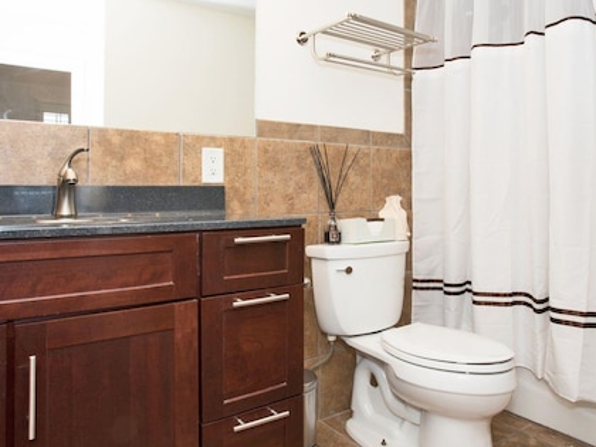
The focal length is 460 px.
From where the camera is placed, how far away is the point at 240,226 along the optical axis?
120cm

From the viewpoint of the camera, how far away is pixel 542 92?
5.47ft

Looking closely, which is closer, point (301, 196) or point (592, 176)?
point (592, 176)

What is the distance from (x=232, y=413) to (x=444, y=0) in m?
1.90

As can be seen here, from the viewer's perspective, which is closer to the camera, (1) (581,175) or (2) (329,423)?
(1) (581,175)

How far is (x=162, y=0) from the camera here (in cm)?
161

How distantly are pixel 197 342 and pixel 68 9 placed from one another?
1.11 m

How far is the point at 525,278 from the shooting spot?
5.84ft

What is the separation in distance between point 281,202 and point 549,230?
100 centimetres

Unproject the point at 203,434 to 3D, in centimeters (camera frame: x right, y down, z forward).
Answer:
(-23, 52, 117)

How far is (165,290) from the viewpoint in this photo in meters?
1.11

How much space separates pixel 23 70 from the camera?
137 cm

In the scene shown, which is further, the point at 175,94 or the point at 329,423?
the point at 329,423

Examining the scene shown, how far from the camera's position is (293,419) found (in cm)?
132

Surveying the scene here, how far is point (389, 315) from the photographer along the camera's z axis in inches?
70.4

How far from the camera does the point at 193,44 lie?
5.46 ft

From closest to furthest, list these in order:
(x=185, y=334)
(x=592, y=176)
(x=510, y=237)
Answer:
(x=185, y=334) < (x=592, y=176) < (x=510, y=237)

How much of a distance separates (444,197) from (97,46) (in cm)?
150

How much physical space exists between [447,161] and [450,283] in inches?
21.2

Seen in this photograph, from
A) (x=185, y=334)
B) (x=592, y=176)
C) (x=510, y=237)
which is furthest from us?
(x=510, y=237)

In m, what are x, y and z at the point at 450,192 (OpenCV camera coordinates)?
(0.67, -0.14, 1.97)

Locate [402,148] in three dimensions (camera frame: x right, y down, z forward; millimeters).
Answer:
(498, -359, 2152)

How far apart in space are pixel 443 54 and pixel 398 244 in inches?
36.5
